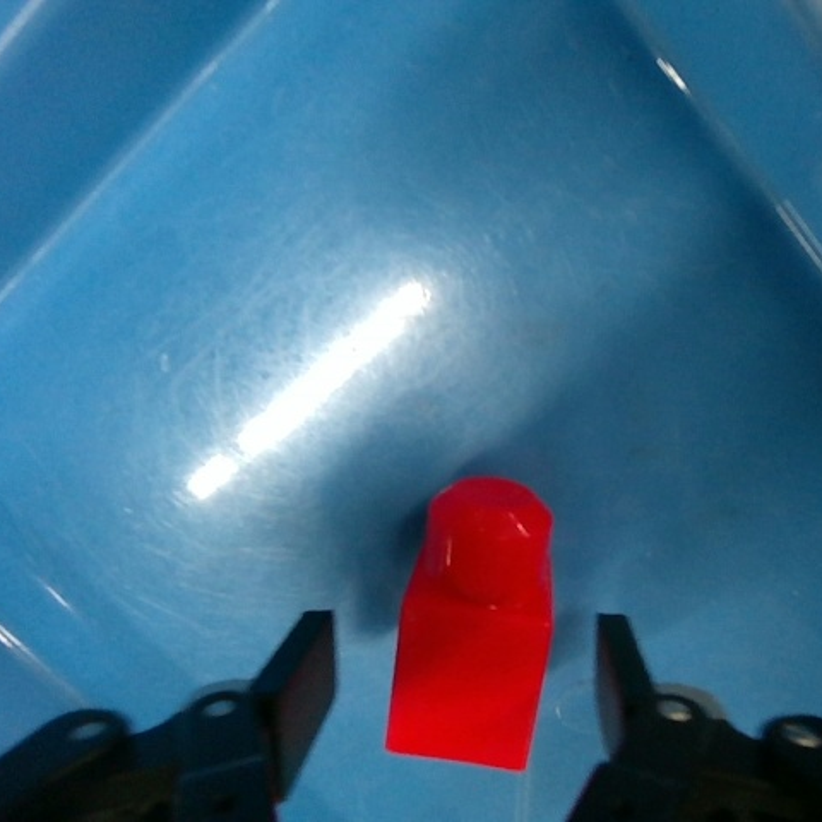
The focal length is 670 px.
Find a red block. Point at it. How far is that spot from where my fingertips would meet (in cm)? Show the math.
Where the fingertips would meet: pixel (463, 669), depth ≈ 16.4 cm
Red block: pixel (471, 636), depth ≈ 13.5 cm
Forward = object depth - fingertip depth = 13.5 - 16.4 = -2.9 cm
Right of the fingertips ≈ 0.3 cm
Down from the fingertips ≈ -1.8 cm
Total distance = √(forward² + right² + down²) = √((-2.9)² + 0.3² + (-1.8)²) = 3.4 cm
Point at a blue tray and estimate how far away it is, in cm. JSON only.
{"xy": [723, 259], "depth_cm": 14.4}
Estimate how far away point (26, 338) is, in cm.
15.6
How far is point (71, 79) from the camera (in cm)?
12.4
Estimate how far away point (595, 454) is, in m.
0.157
